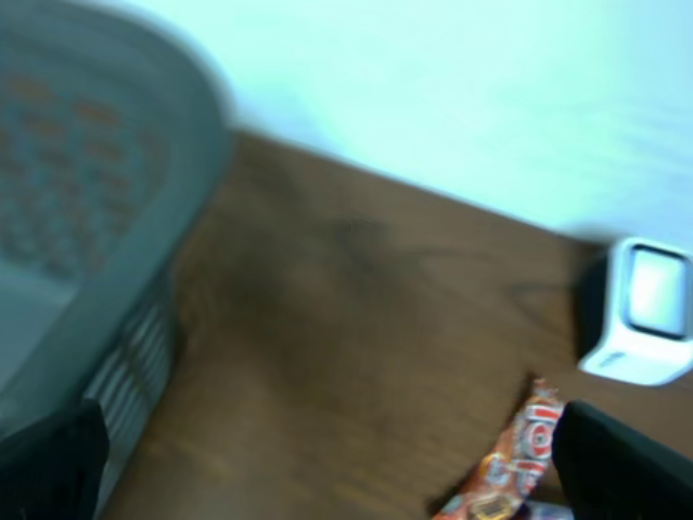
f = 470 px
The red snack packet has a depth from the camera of 38.1 centimeters.
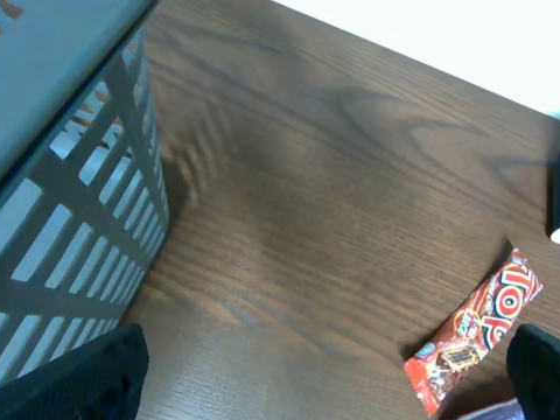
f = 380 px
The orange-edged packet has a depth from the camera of 34.6 centimeters.
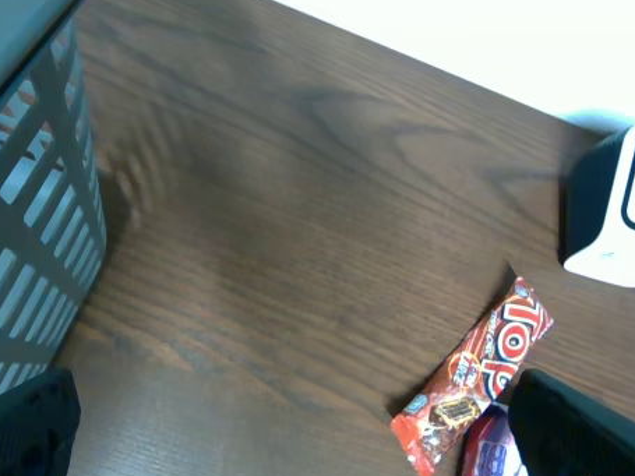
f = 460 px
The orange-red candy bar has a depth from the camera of 34.7 centimeters.
